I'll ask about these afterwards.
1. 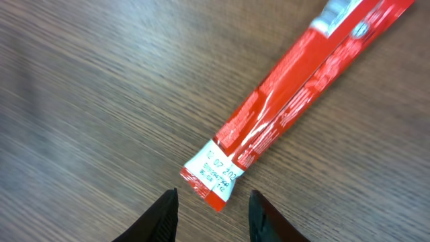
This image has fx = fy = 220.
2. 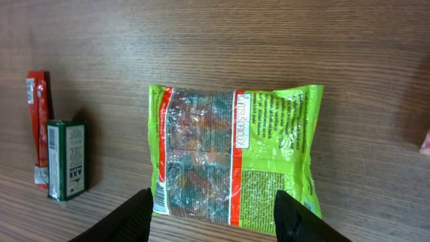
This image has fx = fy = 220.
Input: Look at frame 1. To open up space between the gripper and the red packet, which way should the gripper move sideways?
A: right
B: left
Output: B: left
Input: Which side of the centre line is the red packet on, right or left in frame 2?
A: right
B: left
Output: B: left
